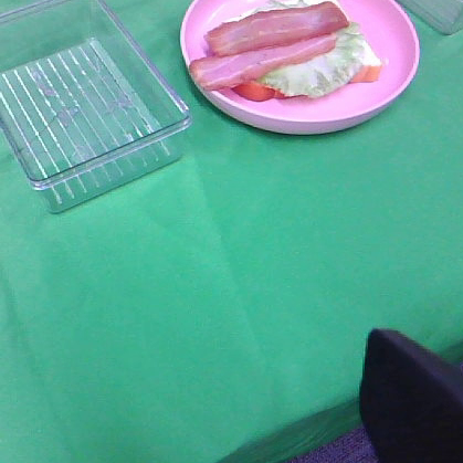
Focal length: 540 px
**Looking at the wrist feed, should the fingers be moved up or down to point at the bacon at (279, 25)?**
up

